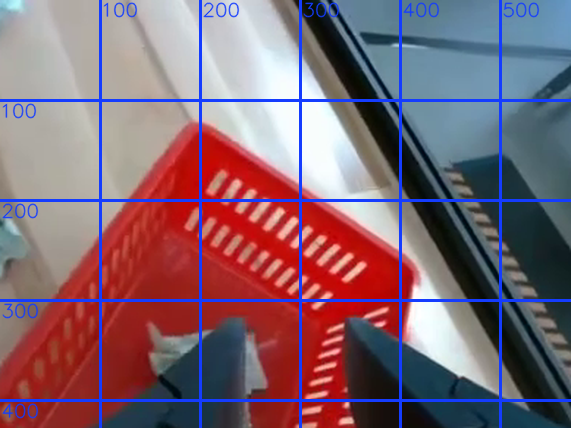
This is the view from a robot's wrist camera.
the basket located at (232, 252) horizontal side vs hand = Left.
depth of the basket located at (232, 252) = 220 mm.
